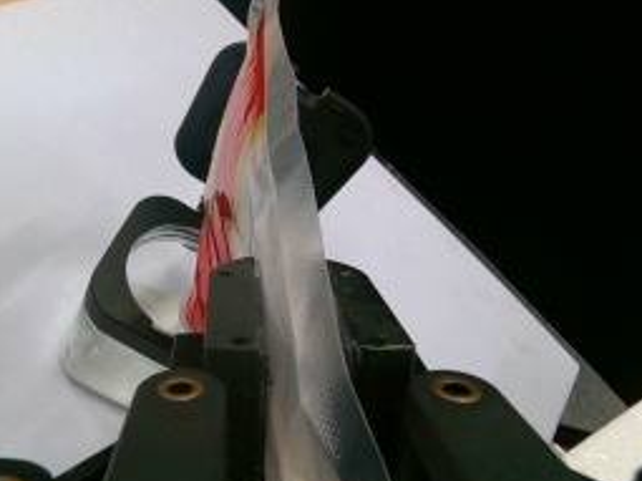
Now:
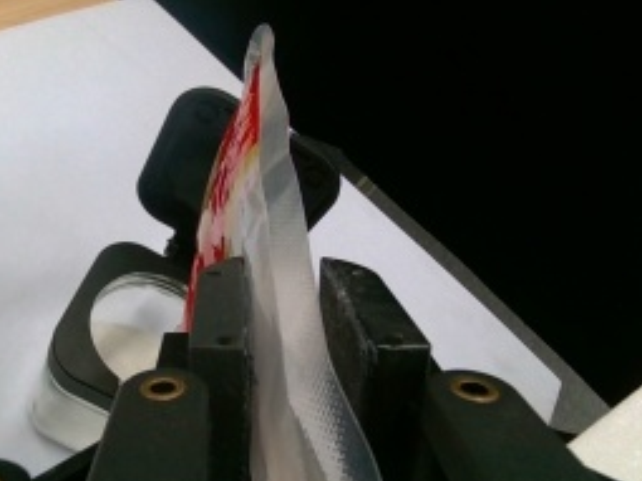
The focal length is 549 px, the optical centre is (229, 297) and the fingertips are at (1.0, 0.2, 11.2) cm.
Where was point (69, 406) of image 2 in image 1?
[103, 349]
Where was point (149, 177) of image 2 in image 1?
[187, 132]
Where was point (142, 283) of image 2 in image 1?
[175, 236]
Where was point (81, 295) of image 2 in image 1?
[117, 245]
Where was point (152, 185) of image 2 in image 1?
[189, 140]
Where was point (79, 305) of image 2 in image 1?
[114, 254]
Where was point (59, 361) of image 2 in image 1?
[96, 301]
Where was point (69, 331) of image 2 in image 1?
[106, 275]
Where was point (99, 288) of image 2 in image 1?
[134, 238]
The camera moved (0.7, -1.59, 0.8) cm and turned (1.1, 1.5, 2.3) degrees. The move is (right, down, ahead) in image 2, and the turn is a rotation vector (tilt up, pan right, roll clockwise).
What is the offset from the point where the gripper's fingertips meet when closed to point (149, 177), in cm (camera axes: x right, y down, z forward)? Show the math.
Match in image 1: (187, 132)
Lens distortion: small
With the camera's turn undone = (187, 132) rotated by (-1.1, -1.5, -2.3) degrees = (166, 145)
Parallax in y = 145 - 177 = -32 px
Pixels from centre = 145 - 297 = -152 px
Depth = (focal length · move down - pixels from centre · move ahead) / parallax = (549 · (-1.59) - (-152) · 0.8) / (-32) = (-872.91 - (-121.6)) / (-32) = -751.31 / (-32) = 23.5 cm
Right of the camera = (x - centre x) · depth / focal length = (149 - 229) · 23.5 / 549 = -3.4 cm
Down from the camera = (y - centre y) · depth / focal length = (177 - 297) · 23.5 / 549 = -5.1 cm
Offset = (right, down, depth) - fingertips = (-3.4, -5.1, 23.5) - (1.0, 0.2, 11.2) = (-4.4, -5.3, 12.3) cm
Between the fingers? no
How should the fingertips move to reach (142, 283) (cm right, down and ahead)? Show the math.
Match in image 1: (175, 236)
Lens distortion: small
With the camera's turn undone = (175, 236) rotated by (-1.1, -1.5, -2.3) degrees = (158, 249)
Parallax in y = 249 - 283 = -34 px
Pixels from centre = 249 - 297 = -48 px
Depth = (focal length · move down - pixels from centre · move ahead) / parallax = (549 · (-1.59) - (-48) · 0.8) / (-34) = (-872.91 - (-38.4)) / (-34) = -834.51 / (-34) = 24.5 cm
Right of the camera = (x - centre x) · depth / focal length = (142 - 229) · 24.5 / 549 = -3.9 cm
Down from the camera = (y - centre y) · depth / focal length = (283 - 297) · 24.5 / 549 = -0.6 cm
Offset = (right, down, depth) - fingertips = (-3.9, -0.6, 24.5) - (1.0, 0.2, 11.2) = (-4.9, -0.8, 13.3) cm
Between the fingers? no
